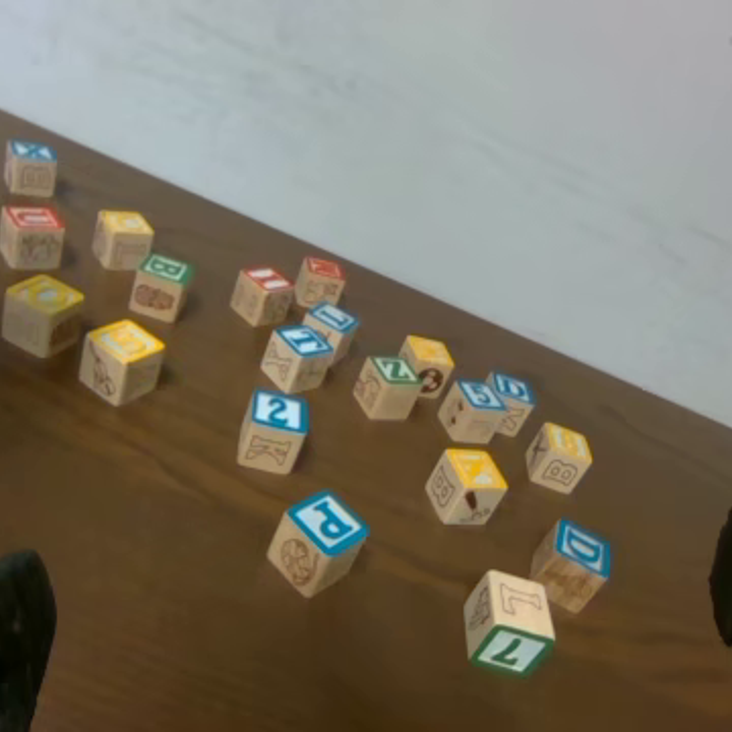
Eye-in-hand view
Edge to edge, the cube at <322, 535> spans 4.1 cm.
